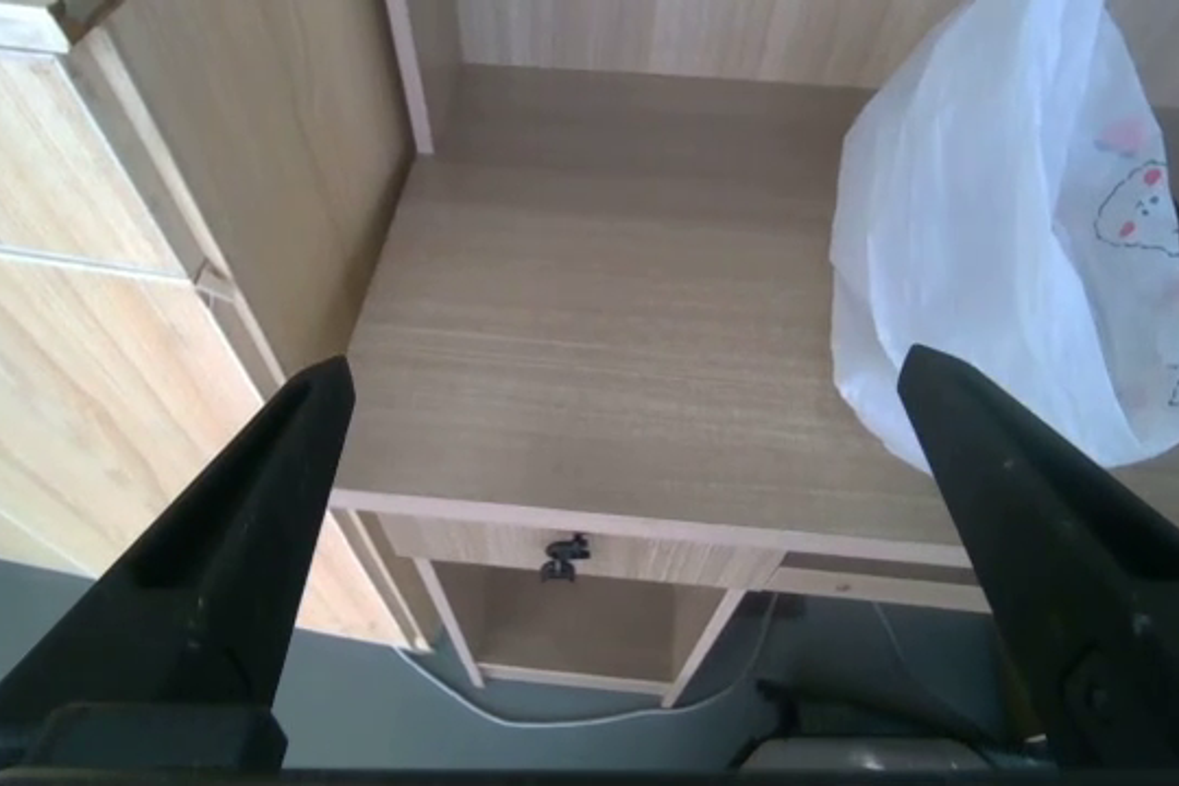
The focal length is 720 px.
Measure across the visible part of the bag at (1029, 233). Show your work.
Physical span ≈ 22.2 cm
Opposite edges: (832, 238), (1177, 230)
Apparent span = √((1177 − 832)² + (238 − 230)²) = 345 px
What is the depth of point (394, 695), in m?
1.023
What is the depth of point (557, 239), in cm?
55.3
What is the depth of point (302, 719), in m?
1.013
